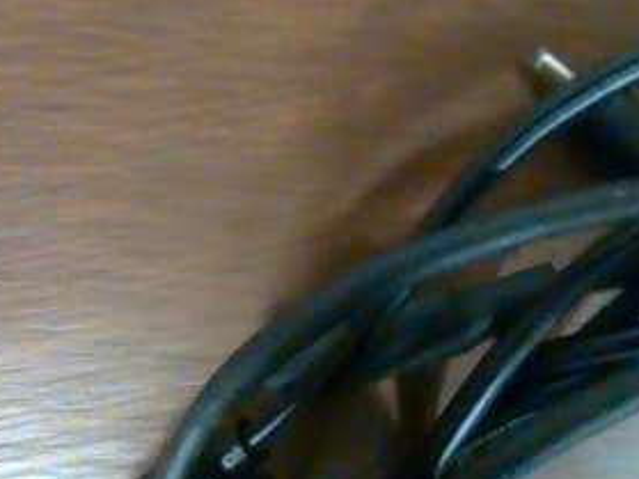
**Depth reading at the spot at pixel [314, 74]?**
3.5 in.

**How far does the spot at pixel [385, 432] lie from the point of view of this shot?**
3.8 in.

**Checking: how far is the spot at pixel [255, 283] from the spot at pixel [314, 74]?**
1.1 in.

